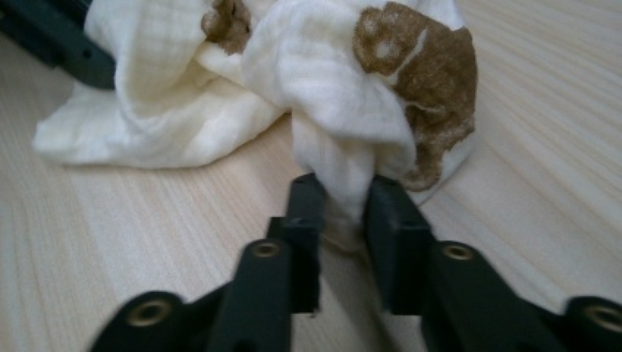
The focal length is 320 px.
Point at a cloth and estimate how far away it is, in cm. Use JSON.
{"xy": [361, 63], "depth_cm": 8.3}
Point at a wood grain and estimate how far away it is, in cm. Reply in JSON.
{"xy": [115, 232], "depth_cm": 12.6}
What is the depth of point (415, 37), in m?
0.098
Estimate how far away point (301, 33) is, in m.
0.081
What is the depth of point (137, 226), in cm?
12.6
